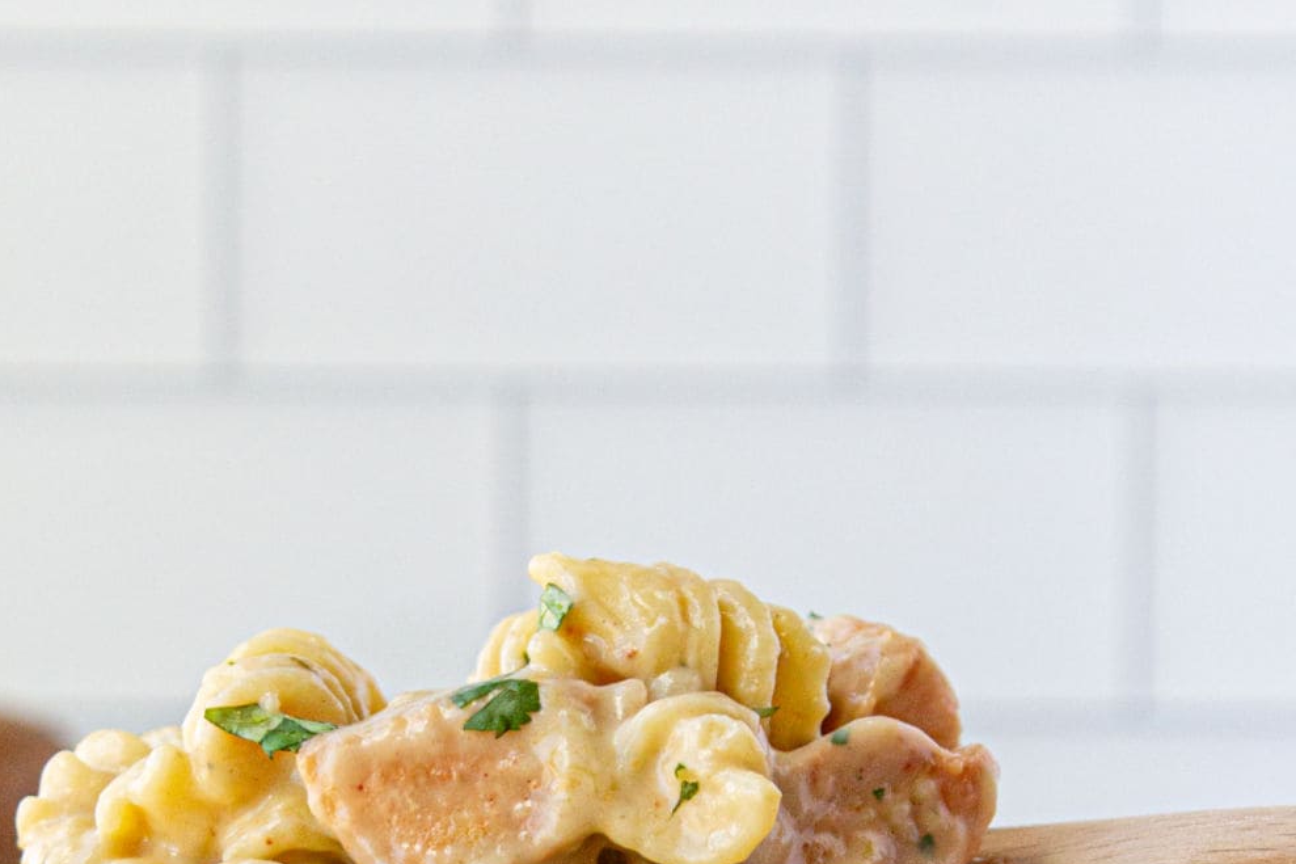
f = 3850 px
Guess how far the chicken chunk at (464, 791) is from the lens. Answer: approx. 0.403 meters
